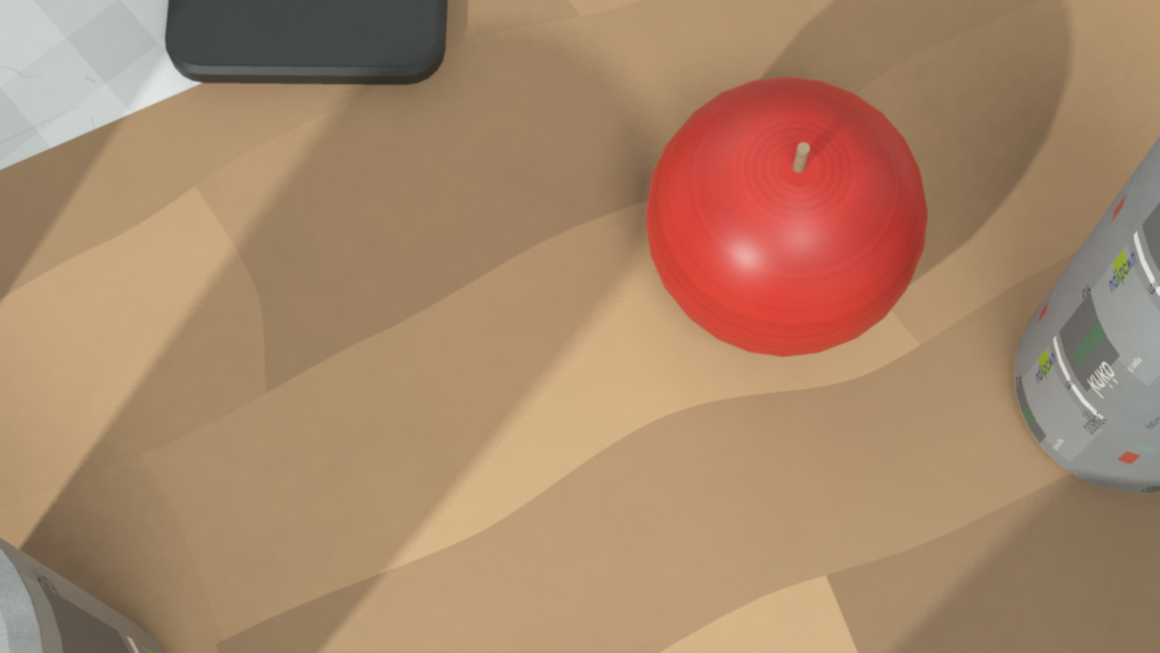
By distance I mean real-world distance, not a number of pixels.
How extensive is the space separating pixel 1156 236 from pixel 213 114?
23.6cm

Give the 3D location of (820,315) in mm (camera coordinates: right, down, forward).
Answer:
(51, -2, 391)

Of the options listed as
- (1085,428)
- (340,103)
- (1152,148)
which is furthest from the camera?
(340,103)

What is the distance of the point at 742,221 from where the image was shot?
385 mm

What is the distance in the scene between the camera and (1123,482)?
40.9 cm

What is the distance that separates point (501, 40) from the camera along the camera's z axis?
45.9 centimetres

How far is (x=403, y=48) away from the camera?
0.449m

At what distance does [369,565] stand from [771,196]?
0.409 feet

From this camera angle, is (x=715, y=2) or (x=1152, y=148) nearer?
(x=1152, y=148)

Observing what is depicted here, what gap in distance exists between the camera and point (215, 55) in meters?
0.449

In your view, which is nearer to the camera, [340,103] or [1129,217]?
[1129,217]

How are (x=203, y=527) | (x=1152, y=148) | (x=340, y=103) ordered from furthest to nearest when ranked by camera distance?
(x=340, y=103) > (x=203, y=527) > (x=1152, y=148)

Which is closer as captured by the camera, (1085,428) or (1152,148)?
(1152,148)

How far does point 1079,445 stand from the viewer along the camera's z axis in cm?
40.2

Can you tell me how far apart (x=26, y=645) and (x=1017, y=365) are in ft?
0.762

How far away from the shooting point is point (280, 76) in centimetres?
45.0

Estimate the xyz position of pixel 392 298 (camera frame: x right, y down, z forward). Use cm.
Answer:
(-4.5, -0.7, 43.8)

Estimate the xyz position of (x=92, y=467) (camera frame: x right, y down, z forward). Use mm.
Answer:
(-113, 33, 426)

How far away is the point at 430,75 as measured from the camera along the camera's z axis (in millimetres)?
454

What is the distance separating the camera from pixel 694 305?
40.1 cm

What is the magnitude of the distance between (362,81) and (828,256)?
0.438 ft

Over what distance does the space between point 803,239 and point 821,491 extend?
2.73 inches

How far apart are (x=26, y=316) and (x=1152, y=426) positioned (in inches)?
10.13
